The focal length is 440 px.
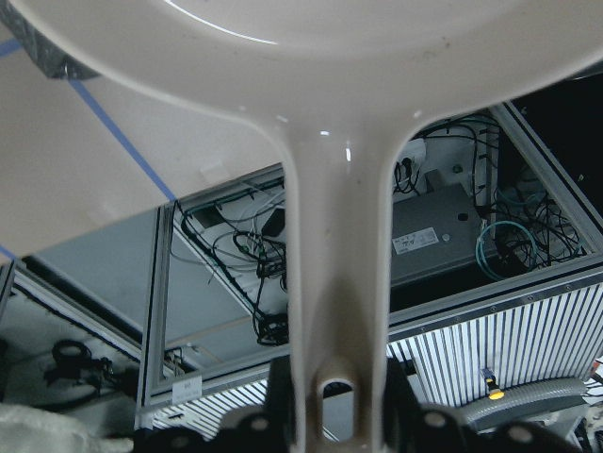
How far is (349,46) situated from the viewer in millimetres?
169

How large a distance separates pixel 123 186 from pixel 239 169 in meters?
0.138

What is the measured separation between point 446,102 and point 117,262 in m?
1.976

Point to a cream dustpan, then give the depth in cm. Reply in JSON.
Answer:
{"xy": [330, 95], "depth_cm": 15.4}

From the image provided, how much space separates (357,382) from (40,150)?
459mm

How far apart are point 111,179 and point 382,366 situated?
1.493 feet

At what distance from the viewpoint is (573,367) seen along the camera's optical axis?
1265mm

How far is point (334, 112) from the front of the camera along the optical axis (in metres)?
0.148

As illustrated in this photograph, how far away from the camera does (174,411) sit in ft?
3.629

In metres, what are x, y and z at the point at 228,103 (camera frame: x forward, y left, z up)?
(0.140, 0.024, 0.040)

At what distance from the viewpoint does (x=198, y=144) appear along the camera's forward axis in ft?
1.609

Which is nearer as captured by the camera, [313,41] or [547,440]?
[547,440]

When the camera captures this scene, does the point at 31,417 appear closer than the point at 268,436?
No

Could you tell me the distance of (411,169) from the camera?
1453mm

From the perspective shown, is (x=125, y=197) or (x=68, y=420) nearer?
(x=125, y=197)

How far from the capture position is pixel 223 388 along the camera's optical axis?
1.068 m

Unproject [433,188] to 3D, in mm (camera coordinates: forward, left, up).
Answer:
(1515, -454, 137)

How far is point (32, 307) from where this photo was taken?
1.950m
